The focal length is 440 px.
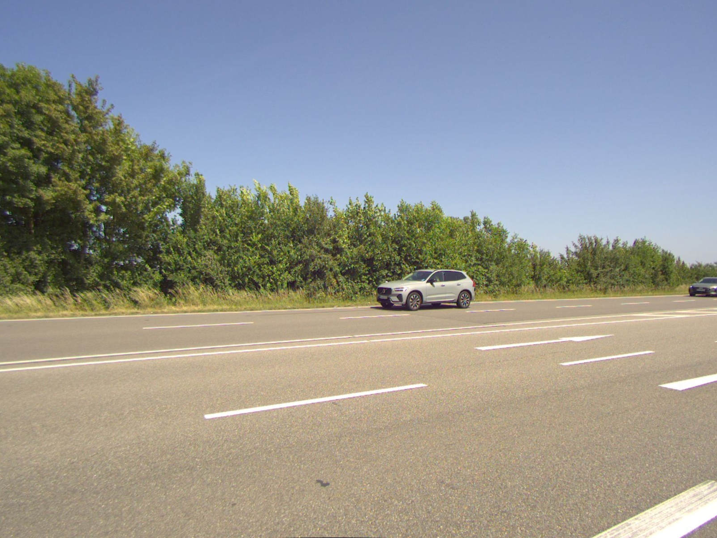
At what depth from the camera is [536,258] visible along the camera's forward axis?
35.1 m

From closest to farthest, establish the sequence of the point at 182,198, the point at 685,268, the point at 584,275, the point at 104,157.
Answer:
the point at 104,157 → the point at 182,198 → the point at 584,275 → the point at 685,268

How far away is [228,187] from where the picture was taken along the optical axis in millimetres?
22322

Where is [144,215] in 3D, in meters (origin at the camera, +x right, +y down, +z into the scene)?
(-9.34, -2.22, 18.77)

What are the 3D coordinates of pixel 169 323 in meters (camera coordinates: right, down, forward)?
(-4.98, 1.39, 11.35)

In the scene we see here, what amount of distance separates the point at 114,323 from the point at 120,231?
8.93 m

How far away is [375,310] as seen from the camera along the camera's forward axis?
16251mm

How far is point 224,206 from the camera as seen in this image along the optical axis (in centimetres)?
2164

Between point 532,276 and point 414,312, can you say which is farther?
point 532,276

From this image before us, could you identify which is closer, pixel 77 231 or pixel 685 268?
pixel 77 231

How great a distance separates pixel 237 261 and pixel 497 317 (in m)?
12.1

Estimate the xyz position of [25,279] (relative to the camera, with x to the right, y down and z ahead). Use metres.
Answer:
(-12.64, 0.40, 16.12)

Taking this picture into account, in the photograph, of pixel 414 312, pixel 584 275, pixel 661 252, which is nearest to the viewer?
pixel 414 312

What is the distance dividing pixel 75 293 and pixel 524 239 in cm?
2830

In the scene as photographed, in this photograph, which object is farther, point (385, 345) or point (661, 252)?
point (661, 252)

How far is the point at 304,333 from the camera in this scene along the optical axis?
33.3 feet

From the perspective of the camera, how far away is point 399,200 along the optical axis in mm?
28121

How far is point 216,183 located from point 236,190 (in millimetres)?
1517

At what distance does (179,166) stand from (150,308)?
902cm

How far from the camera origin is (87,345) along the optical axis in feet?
26.4

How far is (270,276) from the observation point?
70.1ft

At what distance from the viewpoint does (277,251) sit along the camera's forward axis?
22523 millimetres

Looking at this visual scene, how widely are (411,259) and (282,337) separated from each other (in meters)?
17.9
